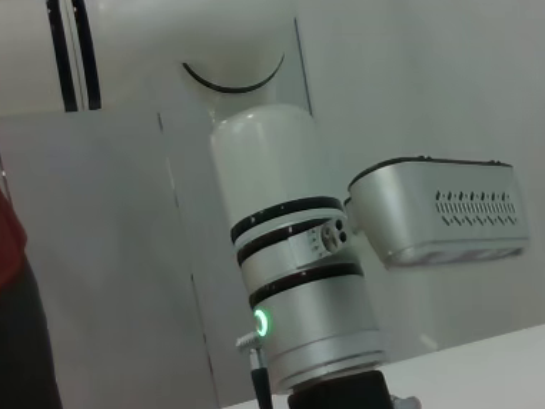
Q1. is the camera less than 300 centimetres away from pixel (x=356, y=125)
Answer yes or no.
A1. yes

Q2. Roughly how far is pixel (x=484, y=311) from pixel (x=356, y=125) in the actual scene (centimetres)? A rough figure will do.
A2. Around 56 centimetres.

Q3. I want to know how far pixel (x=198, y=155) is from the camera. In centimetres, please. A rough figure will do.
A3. Estimated at 208 centimetres.

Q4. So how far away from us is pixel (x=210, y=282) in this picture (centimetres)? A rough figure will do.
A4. Pixel (x=210, y=282) sits about 214 centimetres away.

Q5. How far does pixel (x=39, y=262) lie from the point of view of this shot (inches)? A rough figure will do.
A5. Close to 81 inches.

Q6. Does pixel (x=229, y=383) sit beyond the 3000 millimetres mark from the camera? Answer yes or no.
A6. no

